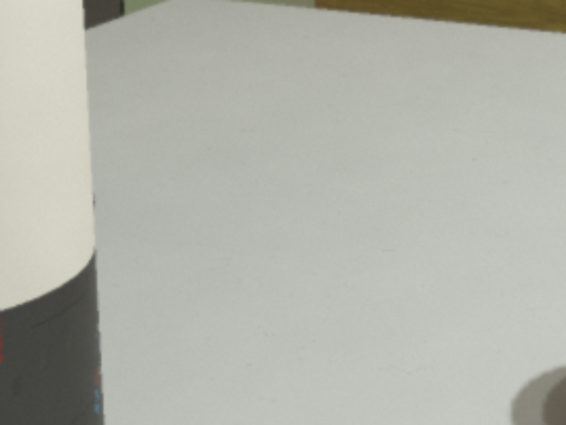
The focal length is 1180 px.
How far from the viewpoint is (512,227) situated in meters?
0.771

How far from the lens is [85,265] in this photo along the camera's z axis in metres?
0.350

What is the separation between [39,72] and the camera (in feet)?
1.026

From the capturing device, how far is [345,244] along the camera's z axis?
2.461 ft

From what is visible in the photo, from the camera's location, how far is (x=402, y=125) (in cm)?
97.6
